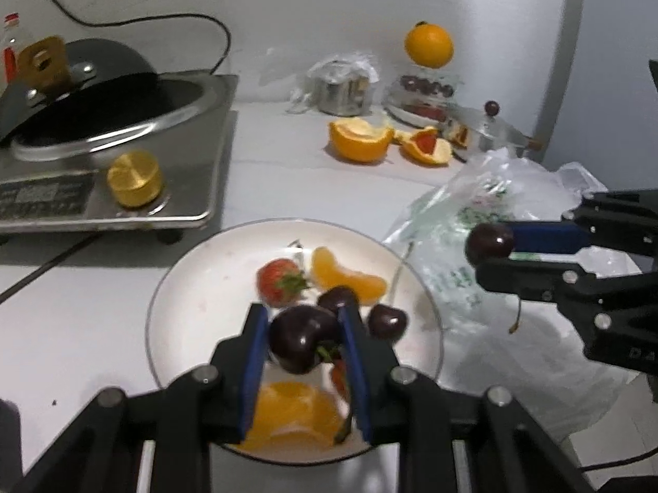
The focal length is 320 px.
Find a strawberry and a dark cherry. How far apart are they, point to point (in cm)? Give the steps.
Strawberry: at (282, 283), depth ≈ 20.4 cm
Dark cherry: at (490, 240), depth ≈ 13.8 cm
Difference across the image ≈ 10.9 cm
Depth difference = 20.4 - 13.8 = 6.6 cm
Straight-line distance = √(difference across the image² + depth difference²) = √(10.9² + 6.6²) = 12.7 cm
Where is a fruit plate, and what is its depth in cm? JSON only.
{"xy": [200, 304], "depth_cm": 21.3}
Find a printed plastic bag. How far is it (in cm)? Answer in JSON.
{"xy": [479, 365], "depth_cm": 19.4}
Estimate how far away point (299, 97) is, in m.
0.575
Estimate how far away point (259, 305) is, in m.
0.114
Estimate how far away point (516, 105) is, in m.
0.747
